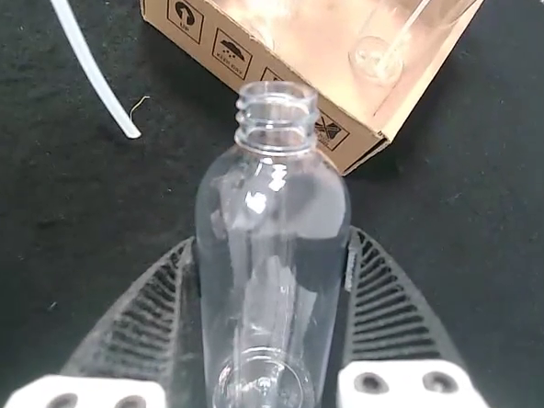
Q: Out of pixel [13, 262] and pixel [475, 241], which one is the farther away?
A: It's pixel [475, 241].
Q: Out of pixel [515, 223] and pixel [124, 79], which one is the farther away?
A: It's pixel [515, 223].
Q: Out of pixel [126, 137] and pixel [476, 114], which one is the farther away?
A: It's pixel [476, 114].
